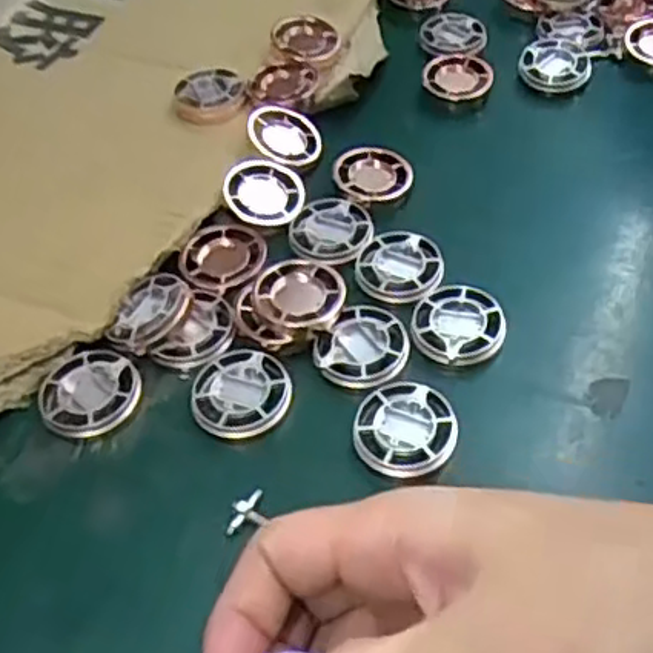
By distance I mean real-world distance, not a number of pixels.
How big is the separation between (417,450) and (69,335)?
0.515ft

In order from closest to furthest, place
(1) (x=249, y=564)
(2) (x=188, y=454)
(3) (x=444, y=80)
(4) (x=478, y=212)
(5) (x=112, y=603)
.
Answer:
(1) (x=249, y=564) < (5) (x=112, y=603) < (2) (x=188, y=454) < (4) (x=478, y=212) < (3) (x=444, y=80)

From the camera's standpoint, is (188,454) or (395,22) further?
(395,22)

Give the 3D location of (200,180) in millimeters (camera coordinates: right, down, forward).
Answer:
(-62, -72, 431)

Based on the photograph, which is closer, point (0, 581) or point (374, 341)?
point (0, 581)

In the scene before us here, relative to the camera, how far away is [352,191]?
1.379 feet

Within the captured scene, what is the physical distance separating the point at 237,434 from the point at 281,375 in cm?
3.0

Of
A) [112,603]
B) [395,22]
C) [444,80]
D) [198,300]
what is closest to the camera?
[112,603]

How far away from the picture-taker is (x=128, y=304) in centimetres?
38.5

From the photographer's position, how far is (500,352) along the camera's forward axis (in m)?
0.360

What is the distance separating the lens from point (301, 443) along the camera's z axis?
0.348 meters

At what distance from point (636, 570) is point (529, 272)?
218mm

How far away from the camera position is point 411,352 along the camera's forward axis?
0.365m

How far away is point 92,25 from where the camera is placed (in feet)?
1.745

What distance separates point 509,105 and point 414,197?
91 millimetres

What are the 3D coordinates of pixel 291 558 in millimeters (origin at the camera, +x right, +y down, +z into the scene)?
(-9, 60, 231)

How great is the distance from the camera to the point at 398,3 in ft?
1.729

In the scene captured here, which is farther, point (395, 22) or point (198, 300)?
point (395, 22)

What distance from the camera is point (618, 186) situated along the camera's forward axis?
426 mm

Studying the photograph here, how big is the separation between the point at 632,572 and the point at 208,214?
27.8 cm

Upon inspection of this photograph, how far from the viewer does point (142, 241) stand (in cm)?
41.1

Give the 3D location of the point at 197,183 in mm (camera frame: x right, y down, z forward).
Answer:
(-63, -71, 431)

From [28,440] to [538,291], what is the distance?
22.5cm
